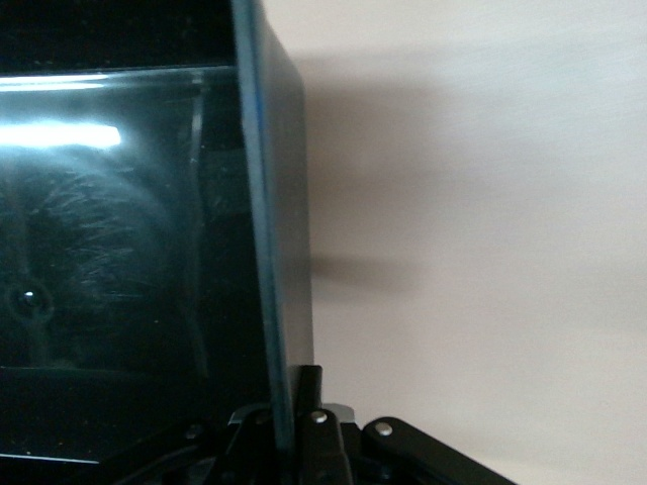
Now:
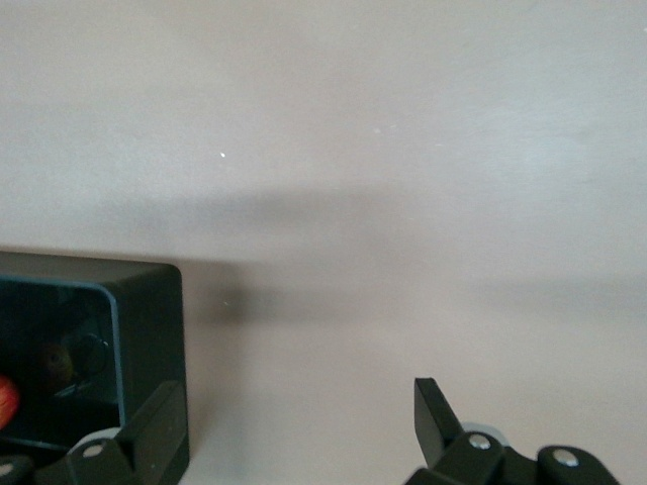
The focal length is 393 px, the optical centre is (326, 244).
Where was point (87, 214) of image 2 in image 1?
out of view
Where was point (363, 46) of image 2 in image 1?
out of view
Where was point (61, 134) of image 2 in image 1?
out of view
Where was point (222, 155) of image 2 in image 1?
out of view
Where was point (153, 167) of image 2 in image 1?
out of view
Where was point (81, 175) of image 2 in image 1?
out of view
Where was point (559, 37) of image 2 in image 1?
out of view
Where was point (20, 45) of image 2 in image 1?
out of view
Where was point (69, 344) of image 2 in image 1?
out of view
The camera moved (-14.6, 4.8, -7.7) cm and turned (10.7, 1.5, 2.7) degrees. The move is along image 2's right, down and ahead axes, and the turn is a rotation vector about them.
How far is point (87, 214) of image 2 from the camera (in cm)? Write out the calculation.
In image 1: out of view, so can't triangulate
Estimated depth ≈ 38.0 cm
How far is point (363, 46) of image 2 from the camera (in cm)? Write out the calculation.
In image 1: out of view, so can't triangulate
Estimated depth ≈ 30.8 cm
